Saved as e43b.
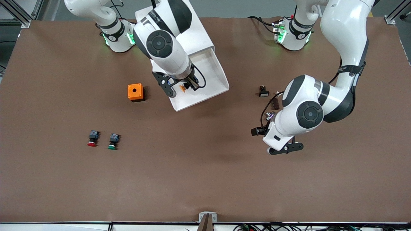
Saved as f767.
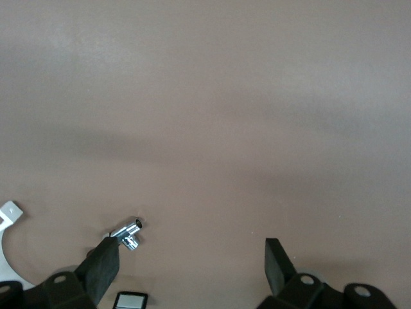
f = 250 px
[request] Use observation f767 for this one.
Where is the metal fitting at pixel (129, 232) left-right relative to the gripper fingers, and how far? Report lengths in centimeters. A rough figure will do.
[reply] 10 left
